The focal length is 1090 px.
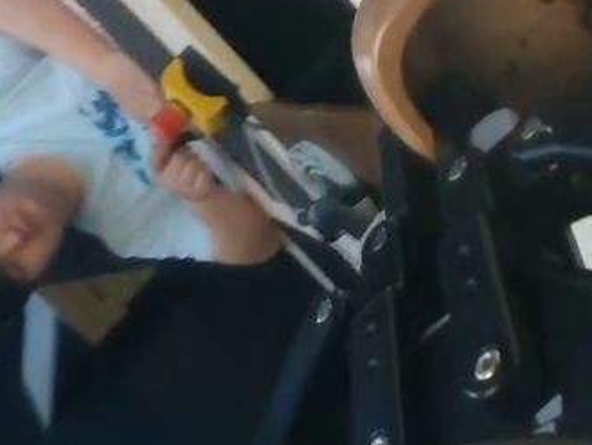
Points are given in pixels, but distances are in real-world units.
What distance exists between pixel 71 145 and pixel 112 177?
0.090 m

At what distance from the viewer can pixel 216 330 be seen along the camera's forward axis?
324.2cm

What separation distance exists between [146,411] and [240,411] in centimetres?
47.7

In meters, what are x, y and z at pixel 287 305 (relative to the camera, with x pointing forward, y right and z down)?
(3.037, -0.025, 0.231)

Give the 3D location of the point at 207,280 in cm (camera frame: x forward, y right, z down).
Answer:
(354.5, -28.7, 18.7)

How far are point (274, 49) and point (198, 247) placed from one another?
73.6 cm

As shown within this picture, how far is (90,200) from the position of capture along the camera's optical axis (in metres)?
1.950

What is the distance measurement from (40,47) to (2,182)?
30.4 centimetres

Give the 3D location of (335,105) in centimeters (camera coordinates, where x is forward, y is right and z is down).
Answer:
(104.0, 3.7, -11.0)

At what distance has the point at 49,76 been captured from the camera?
183.9 centimetres

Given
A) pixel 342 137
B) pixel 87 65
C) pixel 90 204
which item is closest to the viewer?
pixel 342 137

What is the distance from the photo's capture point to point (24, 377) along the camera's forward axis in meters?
3.942

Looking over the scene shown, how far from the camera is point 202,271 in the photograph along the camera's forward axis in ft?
12.093

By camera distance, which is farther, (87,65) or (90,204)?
(90,204)

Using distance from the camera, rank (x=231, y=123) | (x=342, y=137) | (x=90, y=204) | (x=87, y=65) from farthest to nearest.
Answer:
1. (x=90, y=204)
2. (x=87, y=65)
3. (x=231, y=123)
4. (x=342, y=137)

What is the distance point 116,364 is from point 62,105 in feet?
6.237

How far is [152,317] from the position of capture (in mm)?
3661

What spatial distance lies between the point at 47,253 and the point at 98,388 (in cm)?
176.1

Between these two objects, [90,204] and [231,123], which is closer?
[231,123]

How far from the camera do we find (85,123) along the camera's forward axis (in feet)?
6.123

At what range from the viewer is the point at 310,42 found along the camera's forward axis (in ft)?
4.118

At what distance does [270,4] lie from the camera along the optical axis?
127.2cm
